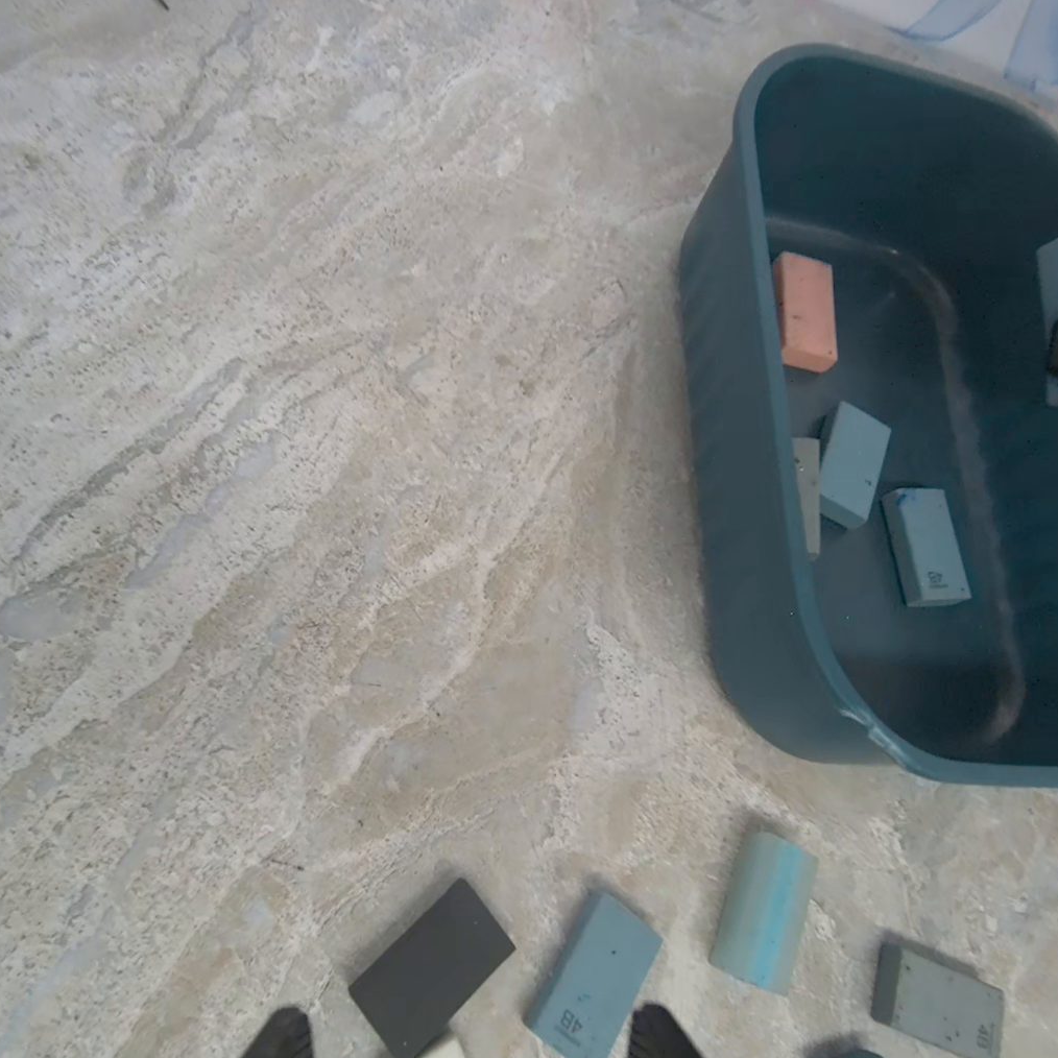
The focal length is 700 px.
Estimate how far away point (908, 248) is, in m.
0.317
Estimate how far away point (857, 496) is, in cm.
27.3
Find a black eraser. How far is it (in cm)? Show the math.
Position in the image: (443, 956)
Endpoints: (399, 939), (463, 1004)
Size in pixels = √((463 − 399)² + (1004 − 939)²) = 91 px
True size ≈ 2.6 cm
Depth = focal length × true size / size in pixels = 700 × 2.6 / 91 = 20.0 cm
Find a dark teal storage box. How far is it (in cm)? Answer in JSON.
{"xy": [1056, 682], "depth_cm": 26.8}
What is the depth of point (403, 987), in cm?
19.9
